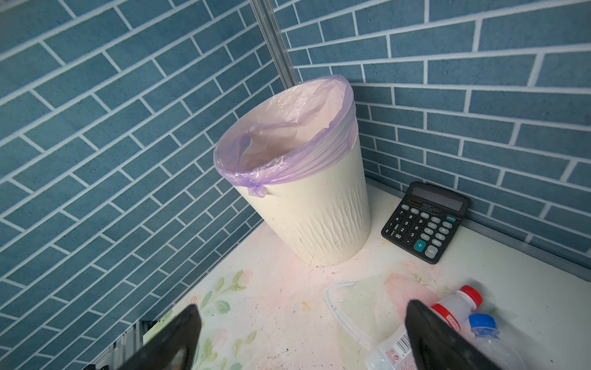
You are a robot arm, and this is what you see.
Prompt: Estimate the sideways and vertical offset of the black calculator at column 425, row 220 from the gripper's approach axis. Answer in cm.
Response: 26.8 cm to the right; 15.9 cm down

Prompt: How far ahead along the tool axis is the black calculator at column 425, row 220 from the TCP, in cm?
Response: 30.6 cm

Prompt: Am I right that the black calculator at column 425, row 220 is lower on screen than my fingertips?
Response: no

